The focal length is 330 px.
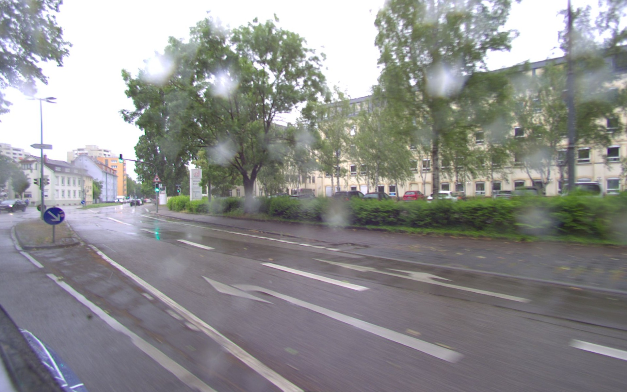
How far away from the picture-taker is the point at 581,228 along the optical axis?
9.90m

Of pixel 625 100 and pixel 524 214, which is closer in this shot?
pixel 524 214

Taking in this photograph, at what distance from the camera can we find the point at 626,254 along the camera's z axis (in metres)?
8.65

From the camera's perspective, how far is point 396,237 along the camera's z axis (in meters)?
13.2

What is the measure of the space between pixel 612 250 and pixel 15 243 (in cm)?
1949

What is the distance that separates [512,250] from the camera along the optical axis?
9991 mm

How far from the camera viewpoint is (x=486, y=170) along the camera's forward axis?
40.5 meters

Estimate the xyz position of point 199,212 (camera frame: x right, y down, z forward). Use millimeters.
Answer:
(-9747, 1541, 29187)

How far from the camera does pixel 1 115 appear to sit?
17.6 meters

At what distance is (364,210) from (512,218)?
608cm

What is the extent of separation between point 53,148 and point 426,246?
28908mm

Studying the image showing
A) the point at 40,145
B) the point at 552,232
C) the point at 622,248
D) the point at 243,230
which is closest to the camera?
the point at 622,248

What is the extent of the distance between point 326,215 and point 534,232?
8.89 meters

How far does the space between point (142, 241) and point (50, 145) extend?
1771cm

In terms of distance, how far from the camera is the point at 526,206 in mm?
10812

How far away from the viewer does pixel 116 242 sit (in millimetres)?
12185

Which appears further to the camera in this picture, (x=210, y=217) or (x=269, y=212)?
(x=210, y=217)

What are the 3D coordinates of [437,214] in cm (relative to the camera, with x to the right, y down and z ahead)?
(519, 76, 1315)

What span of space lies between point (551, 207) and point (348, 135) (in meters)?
21.4

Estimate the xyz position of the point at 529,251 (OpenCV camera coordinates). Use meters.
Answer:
(6.26, 1.57, 9.25)

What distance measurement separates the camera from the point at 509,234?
1118 centimetres

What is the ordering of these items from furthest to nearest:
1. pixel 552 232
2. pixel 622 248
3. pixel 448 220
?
1. pixel 448 220
2. pixel 552 232
3. pixel 622 248

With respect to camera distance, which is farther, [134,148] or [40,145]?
[134,148]
